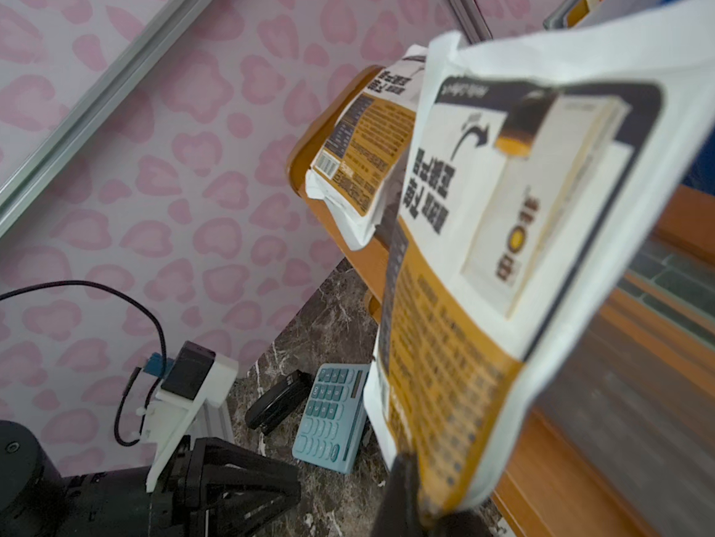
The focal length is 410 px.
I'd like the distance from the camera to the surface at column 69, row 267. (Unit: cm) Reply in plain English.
From where the picture was taken, the surface at column 69, row 267 is about 63.9 cm away.

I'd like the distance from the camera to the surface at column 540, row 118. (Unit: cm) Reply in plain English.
From where the picture was taken, the surface at column 540, row 118 is about 6.6 cm away.

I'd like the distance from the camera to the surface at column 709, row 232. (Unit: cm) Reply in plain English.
From where the picture was taken, the surface at column 709, row 232 is about 11.6 cm away.

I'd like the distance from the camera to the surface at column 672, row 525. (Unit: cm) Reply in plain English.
From where the picture was taken, the surface at column 672, row 525 is about 9.7 cm away.

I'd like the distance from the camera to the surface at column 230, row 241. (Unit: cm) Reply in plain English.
From where the picture was taken, the surface at column 230, row 241 is about 70.6 cm away.

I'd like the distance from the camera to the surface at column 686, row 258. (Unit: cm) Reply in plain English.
From where the picture was taken, the surface at column 686, row 258 is about 12.1 cm away.

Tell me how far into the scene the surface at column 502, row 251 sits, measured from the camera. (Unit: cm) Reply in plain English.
By my estimate, the surface at column 502, row 251 is 6.9 cm from the camera.

